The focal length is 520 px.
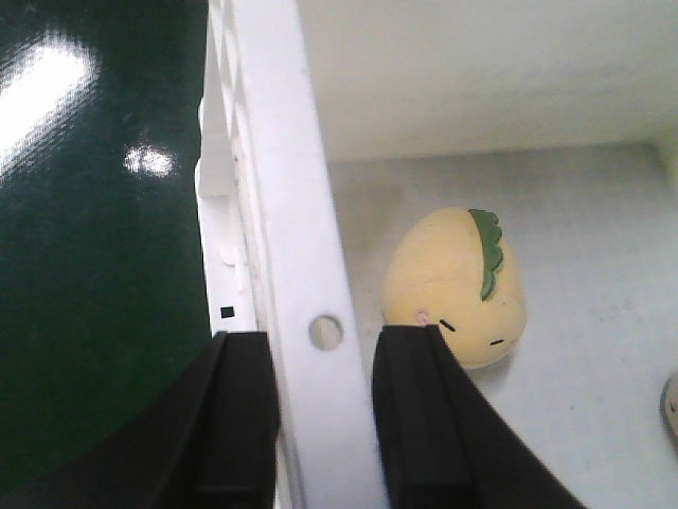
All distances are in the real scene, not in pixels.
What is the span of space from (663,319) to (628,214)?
8.1 centimetres

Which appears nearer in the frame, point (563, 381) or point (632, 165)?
point (563, 381)

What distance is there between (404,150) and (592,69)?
0.400ft

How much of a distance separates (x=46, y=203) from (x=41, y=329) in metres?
0.08

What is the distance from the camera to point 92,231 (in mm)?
338

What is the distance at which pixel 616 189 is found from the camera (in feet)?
1.34

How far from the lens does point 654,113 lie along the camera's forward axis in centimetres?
38.6

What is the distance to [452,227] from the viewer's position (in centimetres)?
28.2

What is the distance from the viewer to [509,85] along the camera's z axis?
0.995 ft

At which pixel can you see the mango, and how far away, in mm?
(455,285), 261 mm

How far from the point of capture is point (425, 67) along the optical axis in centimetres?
26.0

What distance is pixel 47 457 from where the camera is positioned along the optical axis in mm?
290

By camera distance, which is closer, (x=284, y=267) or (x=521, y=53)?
(x=284, y=267)

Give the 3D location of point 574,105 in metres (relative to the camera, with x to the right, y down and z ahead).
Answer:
(0.165, -0.083, 0.352)

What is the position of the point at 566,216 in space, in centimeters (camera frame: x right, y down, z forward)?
(17.6, -1.0, 38.8)

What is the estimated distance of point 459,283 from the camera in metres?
0.26

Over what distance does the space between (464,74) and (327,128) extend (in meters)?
0.08

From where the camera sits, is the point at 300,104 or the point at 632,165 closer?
the point at 300,104
